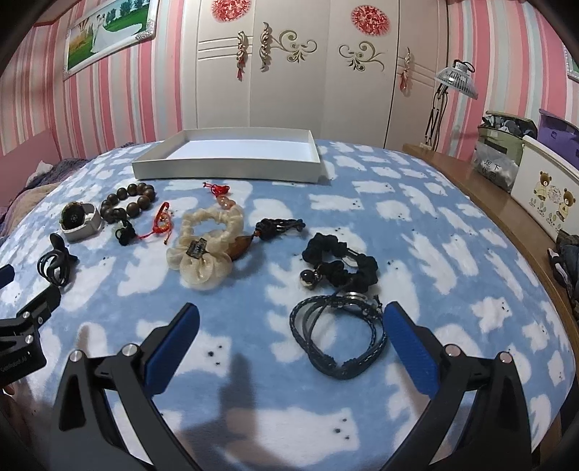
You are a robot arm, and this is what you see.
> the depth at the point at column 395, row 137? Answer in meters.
1.160 m.
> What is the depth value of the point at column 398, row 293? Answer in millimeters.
178 mm.
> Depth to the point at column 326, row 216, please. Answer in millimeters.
268 mm.
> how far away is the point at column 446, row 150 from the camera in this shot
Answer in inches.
43.5 in.
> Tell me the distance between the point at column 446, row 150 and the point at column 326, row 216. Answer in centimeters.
139.6 cm.
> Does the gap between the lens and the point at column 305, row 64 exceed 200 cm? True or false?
False.
